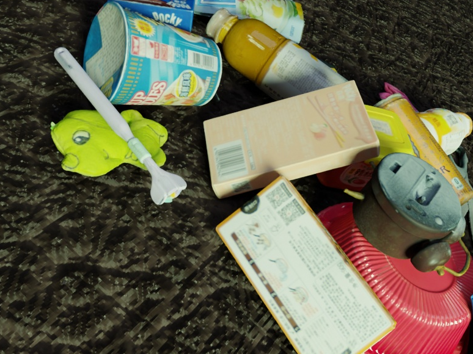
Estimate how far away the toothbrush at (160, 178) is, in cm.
47.5
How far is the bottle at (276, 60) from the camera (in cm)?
64.9
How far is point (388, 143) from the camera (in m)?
0.56
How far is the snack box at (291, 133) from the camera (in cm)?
53.7
